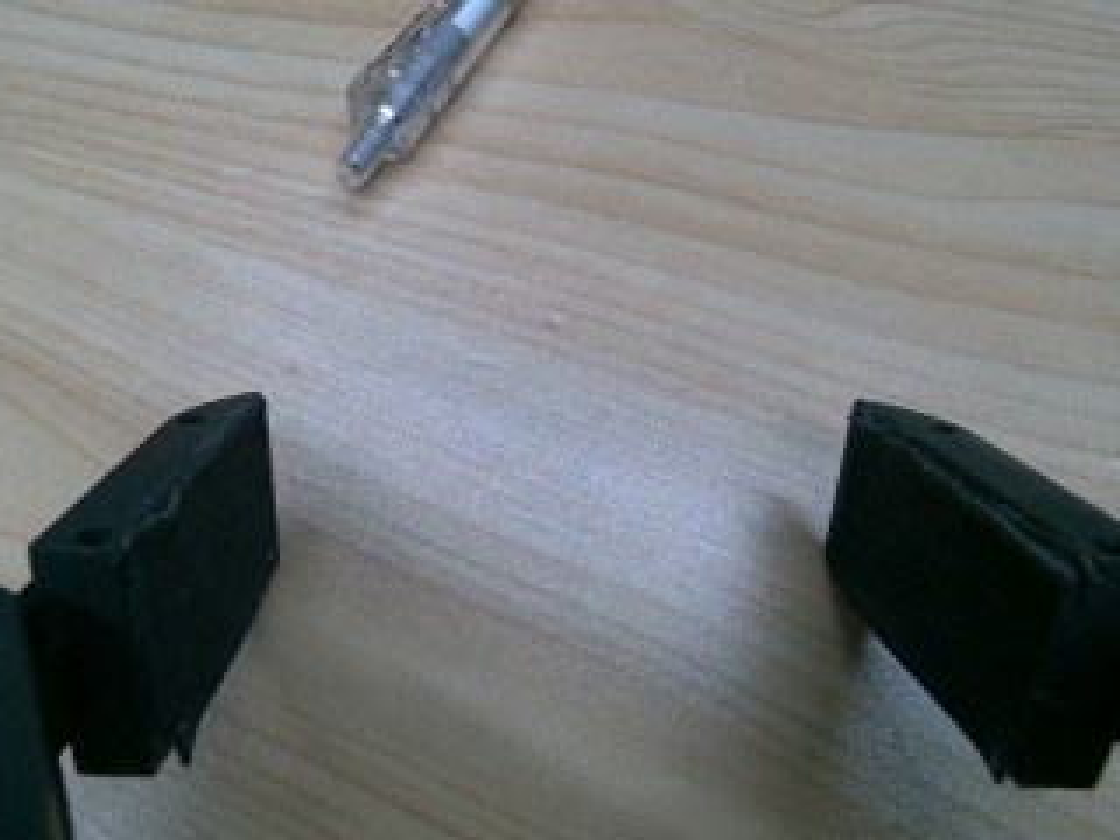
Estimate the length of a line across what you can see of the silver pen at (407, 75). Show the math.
Real span ≈ 1.4 cm
Edge pixels: (381, 56), (445, 104)
Apparent span = √((445 − 381)² + (104 − 56)²) = 80 px
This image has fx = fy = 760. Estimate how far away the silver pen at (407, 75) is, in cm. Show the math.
Depth = focal length × real span ÷ apparent span = 760 × 1.4 ÷ 80 = 13.3 cm
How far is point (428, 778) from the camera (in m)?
0.090
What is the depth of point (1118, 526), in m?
0.063
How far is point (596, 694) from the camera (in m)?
0.094
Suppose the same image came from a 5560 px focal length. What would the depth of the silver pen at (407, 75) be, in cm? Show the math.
Depth = focal length × real span ÷ apparent span = 5560 × 1.4 ÷ 80 = 97.3 cm
